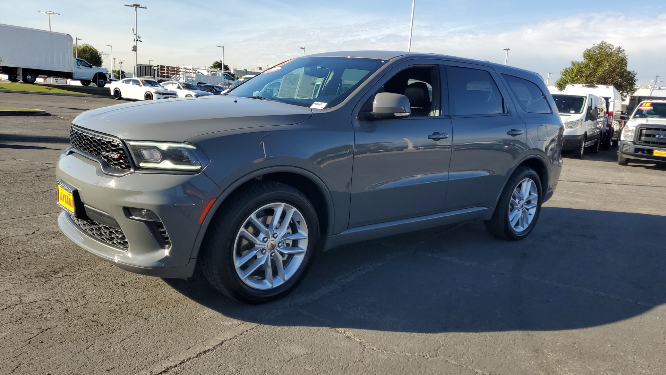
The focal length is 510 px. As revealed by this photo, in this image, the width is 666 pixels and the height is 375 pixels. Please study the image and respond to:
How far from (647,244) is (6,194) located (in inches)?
286

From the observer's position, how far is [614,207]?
7.68 meters

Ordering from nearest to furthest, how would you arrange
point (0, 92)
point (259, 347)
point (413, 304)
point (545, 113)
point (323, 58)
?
point (259, 347)
point (413, 304)
point (323, 58)
point (545, 113)
point (0, 92)

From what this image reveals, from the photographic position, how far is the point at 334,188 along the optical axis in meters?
3.58

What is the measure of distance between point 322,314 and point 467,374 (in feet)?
3.30

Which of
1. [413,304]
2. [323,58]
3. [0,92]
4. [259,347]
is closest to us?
[259,347]

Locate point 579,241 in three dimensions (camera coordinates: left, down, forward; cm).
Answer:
(-275, 60, 566)

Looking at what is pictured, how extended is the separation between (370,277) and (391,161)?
3.07 ft

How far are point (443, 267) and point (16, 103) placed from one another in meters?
20.6

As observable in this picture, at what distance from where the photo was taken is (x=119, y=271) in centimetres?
379

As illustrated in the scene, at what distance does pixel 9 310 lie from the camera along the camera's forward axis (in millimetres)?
3064

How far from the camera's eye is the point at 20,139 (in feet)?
33.2

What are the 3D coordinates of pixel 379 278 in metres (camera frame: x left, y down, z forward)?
(-0.37, 0.72, 4.04)

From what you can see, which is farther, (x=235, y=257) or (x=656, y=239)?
(x=656, y=239)

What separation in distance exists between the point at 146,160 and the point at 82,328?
1033mm

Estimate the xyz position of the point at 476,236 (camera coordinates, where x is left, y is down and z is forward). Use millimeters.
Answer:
(-1556, 535, 5492)

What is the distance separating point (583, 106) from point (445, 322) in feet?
44.2

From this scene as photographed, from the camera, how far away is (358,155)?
3.68m

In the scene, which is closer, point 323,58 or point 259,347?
point 259,347

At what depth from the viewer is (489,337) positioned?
3.21 meters

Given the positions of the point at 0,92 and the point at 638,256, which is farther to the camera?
the point at 0,92

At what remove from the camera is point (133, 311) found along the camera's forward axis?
125 inches

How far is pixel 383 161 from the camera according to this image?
3846 mm
